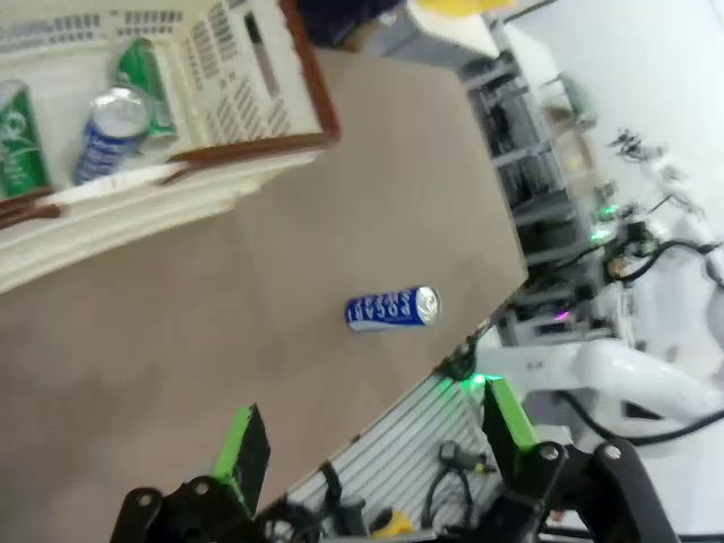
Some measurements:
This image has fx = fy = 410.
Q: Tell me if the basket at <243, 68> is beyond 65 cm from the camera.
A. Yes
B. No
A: B.
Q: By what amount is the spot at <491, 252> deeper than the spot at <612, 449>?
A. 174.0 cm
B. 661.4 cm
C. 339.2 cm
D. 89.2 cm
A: D.
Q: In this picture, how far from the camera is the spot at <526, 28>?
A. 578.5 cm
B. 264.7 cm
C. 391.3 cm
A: B.
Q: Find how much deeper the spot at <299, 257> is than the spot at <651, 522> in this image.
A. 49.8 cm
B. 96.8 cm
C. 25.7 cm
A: A.
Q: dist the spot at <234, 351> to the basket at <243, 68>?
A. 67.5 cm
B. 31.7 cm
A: B.
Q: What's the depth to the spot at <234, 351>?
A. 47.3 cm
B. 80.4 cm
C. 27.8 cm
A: A.
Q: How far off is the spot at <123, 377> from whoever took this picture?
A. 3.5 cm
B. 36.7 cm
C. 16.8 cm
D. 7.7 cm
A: B.
